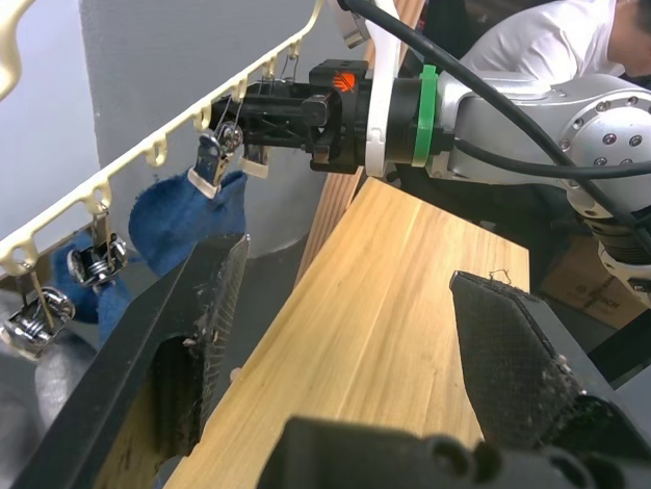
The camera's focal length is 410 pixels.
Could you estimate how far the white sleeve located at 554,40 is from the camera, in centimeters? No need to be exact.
about 88 cm
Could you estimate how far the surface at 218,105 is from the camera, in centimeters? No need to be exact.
about 21 cm
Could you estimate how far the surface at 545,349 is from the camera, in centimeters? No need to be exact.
about 7 cm
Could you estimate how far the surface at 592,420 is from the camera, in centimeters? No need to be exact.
about 6 cm
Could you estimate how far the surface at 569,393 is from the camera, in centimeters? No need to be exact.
about 6 cm
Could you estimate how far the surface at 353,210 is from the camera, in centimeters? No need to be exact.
about 60 cm
